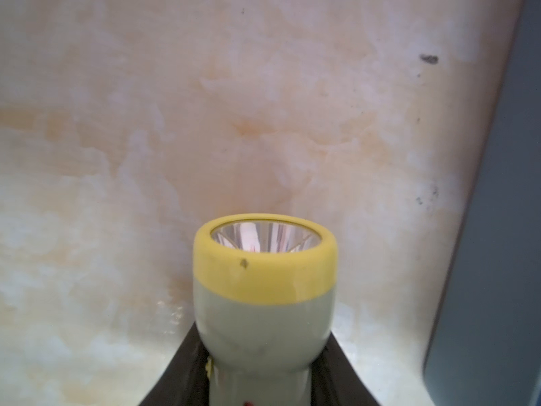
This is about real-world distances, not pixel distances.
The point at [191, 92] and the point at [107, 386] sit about 4.8 inches from each other.
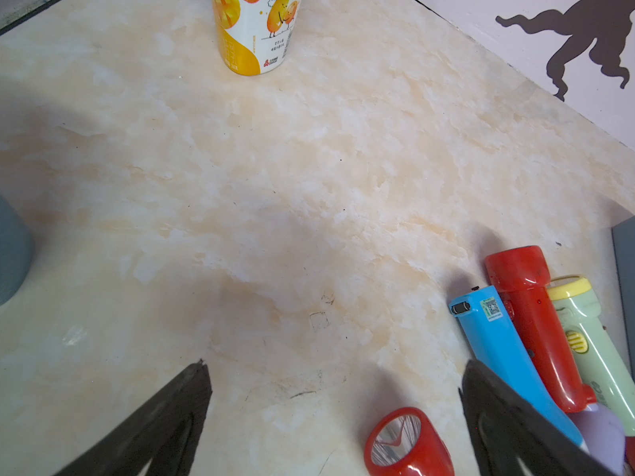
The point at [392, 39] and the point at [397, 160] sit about 7.3 inches from each other.
